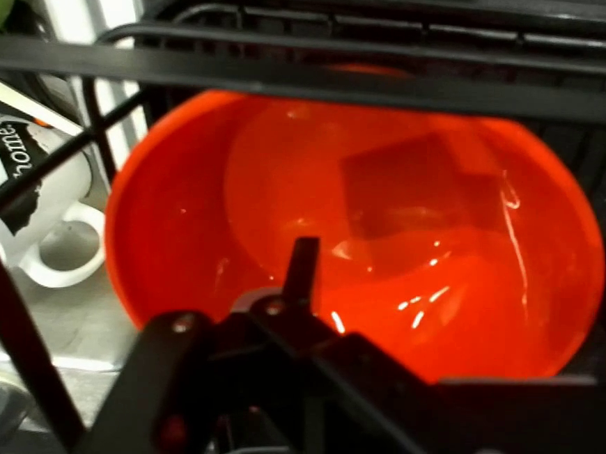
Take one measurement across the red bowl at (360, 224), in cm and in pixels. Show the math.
Real size ≈ 13.2 cm
Opposite edges: (105, 215), (603, 263)
Size in the image = sqrt((603 - 105)^2 + (263 - 215)^2) = 500 px
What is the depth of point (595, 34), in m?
0.147
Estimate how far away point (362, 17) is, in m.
0.152
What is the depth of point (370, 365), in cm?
8.9
